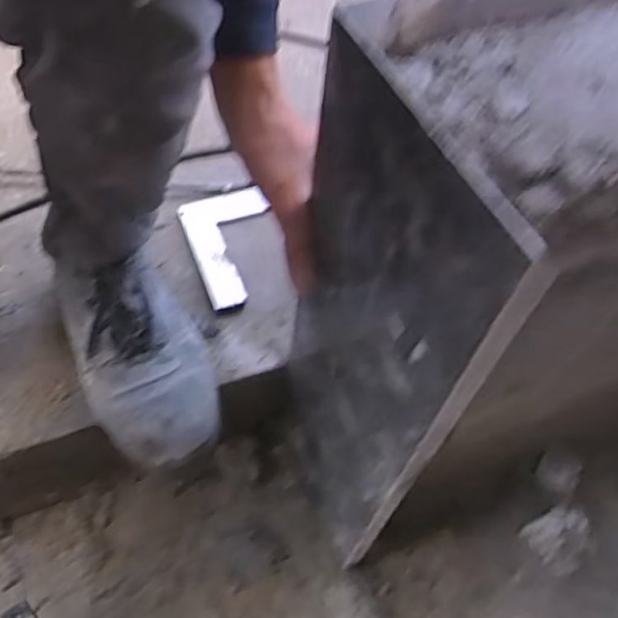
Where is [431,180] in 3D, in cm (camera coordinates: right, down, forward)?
(5.3, -5.7, 26.6)

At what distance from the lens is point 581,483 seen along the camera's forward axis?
768 millimetres

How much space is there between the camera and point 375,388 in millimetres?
415

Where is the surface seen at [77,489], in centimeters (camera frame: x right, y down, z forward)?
(-25.2, 19.4, 66.4)

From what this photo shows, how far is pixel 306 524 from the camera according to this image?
700 millimetres

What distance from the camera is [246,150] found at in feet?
1.38

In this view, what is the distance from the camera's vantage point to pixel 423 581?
0.69 metres

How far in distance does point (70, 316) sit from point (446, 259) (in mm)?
412

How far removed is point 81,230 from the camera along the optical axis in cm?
45.6

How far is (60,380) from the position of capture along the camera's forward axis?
2.011 feet

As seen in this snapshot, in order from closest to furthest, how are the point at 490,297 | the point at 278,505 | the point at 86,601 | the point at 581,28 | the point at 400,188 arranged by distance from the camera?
the point at 490,297
the point at 400,188
the point at 581,28
the point at 86,601
the point at 278,505

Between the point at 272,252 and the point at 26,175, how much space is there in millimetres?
348

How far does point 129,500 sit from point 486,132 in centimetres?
58.9

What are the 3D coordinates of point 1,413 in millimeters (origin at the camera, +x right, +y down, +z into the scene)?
(-301, 102, 584)

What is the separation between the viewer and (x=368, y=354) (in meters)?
0.41

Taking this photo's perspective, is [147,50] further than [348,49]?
No

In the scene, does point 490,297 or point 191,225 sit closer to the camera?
point 490,297

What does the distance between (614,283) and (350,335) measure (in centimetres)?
16.5

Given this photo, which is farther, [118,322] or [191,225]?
[191,225]

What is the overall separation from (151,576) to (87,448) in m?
0.15

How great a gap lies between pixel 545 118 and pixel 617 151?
0.111 feet

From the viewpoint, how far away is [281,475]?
734mm

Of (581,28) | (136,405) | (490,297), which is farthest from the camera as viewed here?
(136,405)
